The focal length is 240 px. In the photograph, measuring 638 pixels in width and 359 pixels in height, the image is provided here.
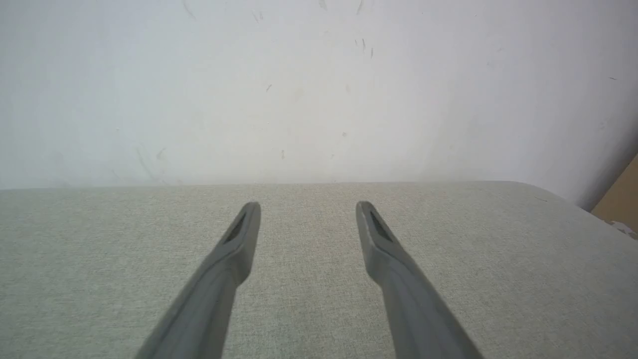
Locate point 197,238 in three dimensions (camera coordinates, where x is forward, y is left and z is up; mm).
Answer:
(249, 125, -49)

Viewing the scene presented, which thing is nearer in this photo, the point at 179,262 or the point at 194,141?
the point at 179,262

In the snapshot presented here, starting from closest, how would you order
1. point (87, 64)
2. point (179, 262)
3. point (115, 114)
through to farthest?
point (179, 262), point (87, 64), point (115, 114)

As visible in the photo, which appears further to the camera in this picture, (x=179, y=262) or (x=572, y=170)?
(x=572, y=170)

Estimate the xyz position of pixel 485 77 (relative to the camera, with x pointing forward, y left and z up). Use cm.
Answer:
(49.0, -34.7, 23.4)

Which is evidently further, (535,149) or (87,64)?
(535,149)

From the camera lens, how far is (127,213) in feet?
0.92

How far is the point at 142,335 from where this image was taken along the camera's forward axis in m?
0.16

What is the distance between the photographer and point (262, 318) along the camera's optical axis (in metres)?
0.18

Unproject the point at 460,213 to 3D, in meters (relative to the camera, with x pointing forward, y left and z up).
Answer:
(0.341, -0.201, -0.033)

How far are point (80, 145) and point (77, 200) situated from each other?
0.656 ft

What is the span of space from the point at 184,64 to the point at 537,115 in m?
0.77

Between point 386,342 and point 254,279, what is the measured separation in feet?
0.38

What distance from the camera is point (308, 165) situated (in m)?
0.53

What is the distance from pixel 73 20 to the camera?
32.6 centimetres

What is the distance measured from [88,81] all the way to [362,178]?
0.53m

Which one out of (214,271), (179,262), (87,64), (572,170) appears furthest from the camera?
(572,170)

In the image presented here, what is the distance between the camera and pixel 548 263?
26.7 cm

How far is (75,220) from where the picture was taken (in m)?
0.26

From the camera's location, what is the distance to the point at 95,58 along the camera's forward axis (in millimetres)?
357

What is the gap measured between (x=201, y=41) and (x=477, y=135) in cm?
60.0

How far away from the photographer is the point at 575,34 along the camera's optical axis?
47.3 cm

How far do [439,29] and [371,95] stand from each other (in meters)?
0.16
